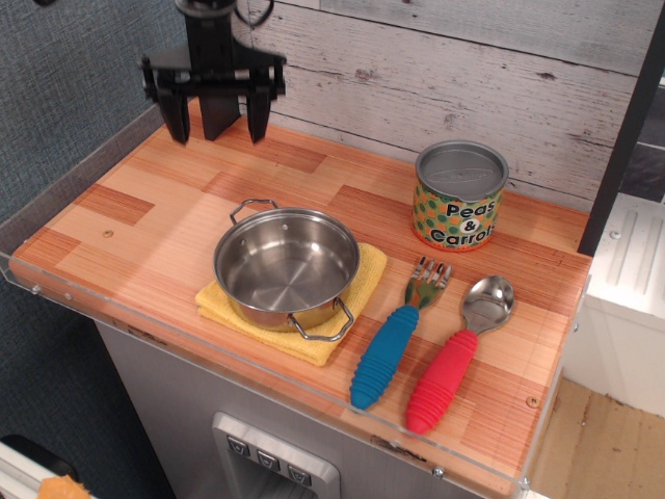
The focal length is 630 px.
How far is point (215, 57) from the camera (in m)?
0.431
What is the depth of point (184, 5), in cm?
40.4
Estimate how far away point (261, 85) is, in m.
0.453
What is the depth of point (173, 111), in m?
0.456
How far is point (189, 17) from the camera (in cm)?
40.1
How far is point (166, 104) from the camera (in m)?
0.451
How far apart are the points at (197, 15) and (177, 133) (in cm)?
10.0
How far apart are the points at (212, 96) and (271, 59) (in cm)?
5.1
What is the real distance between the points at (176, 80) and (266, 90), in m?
0.067
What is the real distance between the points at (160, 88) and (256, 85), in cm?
6.7
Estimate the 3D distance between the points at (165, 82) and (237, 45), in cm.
5.9
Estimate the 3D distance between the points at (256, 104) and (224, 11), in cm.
7.4
